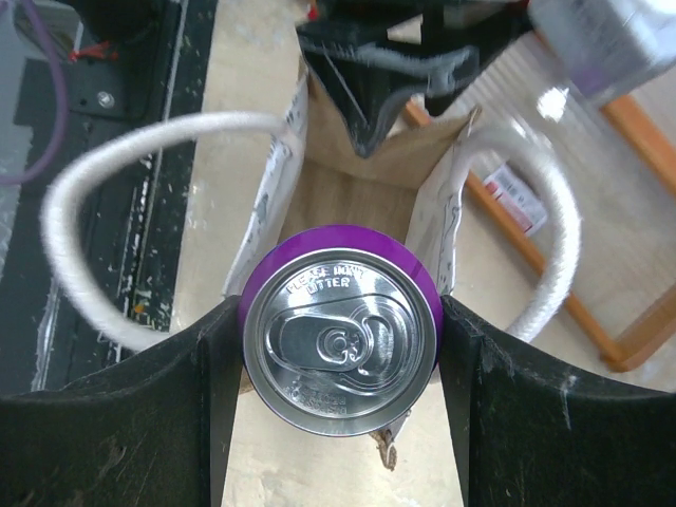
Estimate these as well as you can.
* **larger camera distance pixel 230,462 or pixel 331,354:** pixel 230,462
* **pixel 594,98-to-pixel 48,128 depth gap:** 24.9 cm
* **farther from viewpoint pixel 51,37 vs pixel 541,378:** pixel 51,37
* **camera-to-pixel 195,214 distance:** 39.0 cm
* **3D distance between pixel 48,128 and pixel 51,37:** 9.2 cm
